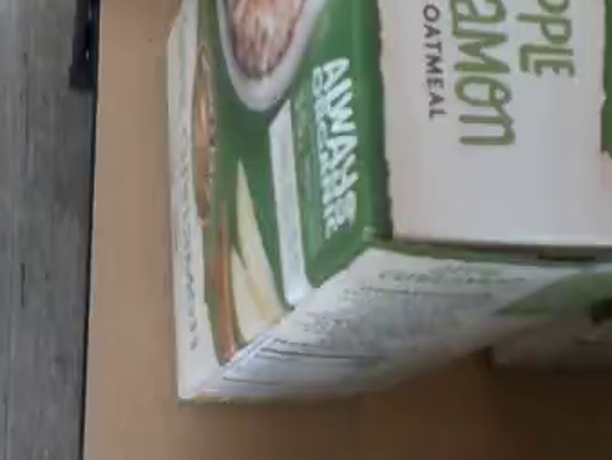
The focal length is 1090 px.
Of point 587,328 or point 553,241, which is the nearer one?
point 553,241

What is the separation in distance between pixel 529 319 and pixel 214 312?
0.283ft

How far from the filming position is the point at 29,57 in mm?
463

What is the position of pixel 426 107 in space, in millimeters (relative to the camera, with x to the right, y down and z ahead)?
(19, -20, 177)

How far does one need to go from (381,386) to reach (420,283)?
0.157m

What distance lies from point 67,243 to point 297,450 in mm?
144

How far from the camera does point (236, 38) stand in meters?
0.253

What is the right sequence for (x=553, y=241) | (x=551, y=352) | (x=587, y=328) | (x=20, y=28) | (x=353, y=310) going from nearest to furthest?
(x=553, y=241)
(x=353, y=310)
(x=587, y=328)
(x=551, y=352)
(x=20, y=28)

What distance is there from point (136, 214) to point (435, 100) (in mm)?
210

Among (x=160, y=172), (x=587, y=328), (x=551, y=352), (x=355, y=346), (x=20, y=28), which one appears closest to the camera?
(x=355, y=346)

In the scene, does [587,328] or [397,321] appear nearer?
[397,321]

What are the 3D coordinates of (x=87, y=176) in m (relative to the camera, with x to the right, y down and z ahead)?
(-0.091, -0.022, 0.454)

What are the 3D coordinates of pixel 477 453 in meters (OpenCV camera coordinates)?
(0.058, 0.076, 0.371)

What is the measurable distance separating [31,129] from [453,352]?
0.825 feet

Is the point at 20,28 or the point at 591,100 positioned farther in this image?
the point at 20,28

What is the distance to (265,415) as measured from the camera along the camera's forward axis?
36.0 cm

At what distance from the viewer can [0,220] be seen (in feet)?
1.443

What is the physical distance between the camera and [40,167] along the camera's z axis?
45.0 centimetres

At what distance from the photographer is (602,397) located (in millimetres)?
388

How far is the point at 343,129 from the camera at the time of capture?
17.9 centimetres

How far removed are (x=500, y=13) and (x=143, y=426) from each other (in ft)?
0.696

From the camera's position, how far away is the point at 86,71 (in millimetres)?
448

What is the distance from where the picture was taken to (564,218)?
6.98 inches
